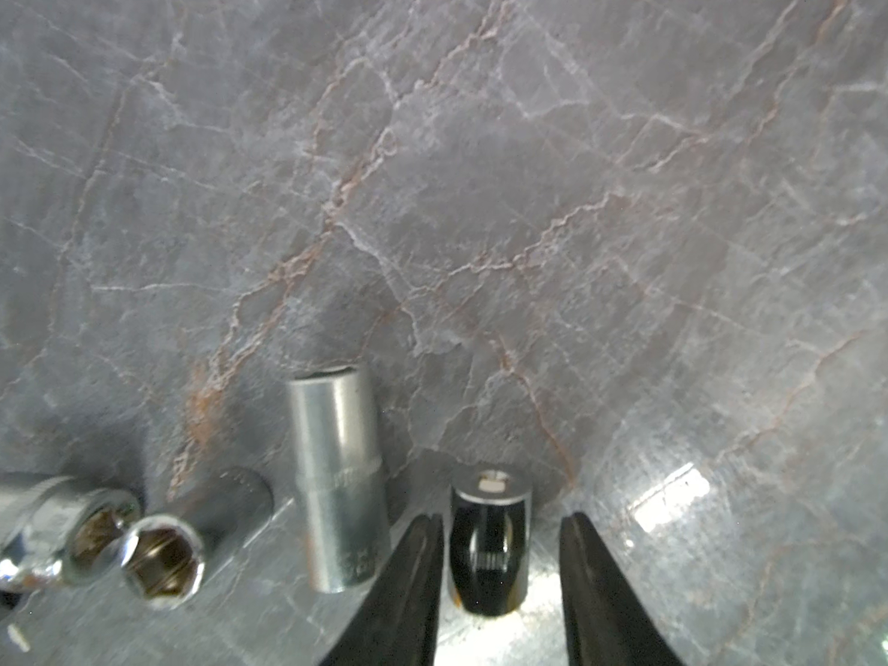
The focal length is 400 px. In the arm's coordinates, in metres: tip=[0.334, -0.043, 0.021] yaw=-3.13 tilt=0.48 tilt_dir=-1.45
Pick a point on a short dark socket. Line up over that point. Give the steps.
Short dark socket: pixel (489, 544)
Going straight down, the gripper lands at: (502, 535)
Gap right in the image ≈ -0.003 m
Gap up in the image ≈ 0.002 m
Image right, in the arm's axes = (cos(yaw), sin(yaw)) = (cos(-3.13), sin(-3.13)) = (-1.000, -0.012)
Image up, in the arm's axes = (-sin(yaw), cos(yaw)) = (0.012, -1.000)
Move = gap right * image right + gap up * image up = -0.003 * (-1.000, -0.012) + 0.002 * (0.012, -1.000) = (0.003, -0.002) m
Goal = tip + move = (0.334, -0.043) + (0.003, -0.002) = (0.337, -0.045) m
Length of the move = sqrt(0.003^2 + (-0.002)^2) = 0.004 m
Lined up to begin with (within 0.02 m)? 0.004 < 0.02, so yes
